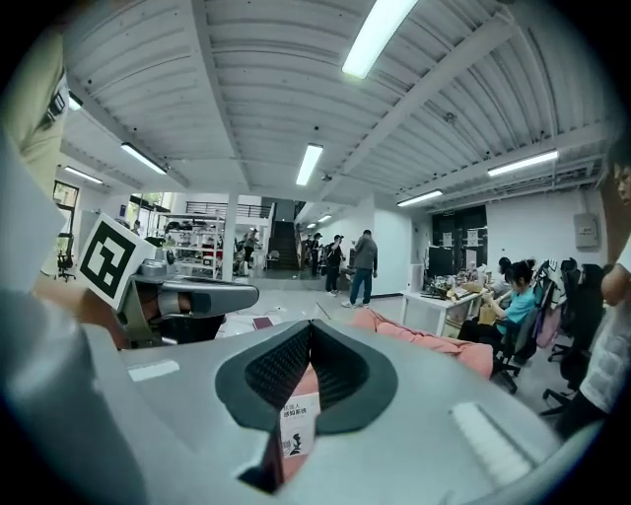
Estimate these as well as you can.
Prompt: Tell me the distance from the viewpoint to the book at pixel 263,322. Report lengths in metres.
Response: 1.248

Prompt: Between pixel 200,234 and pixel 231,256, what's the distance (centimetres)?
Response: 95.3

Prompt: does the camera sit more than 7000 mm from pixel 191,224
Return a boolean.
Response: False

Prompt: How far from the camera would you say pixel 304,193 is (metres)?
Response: 3.985

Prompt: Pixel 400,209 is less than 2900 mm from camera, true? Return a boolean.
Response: False

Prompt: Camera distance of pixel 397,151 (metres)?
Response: 1.941

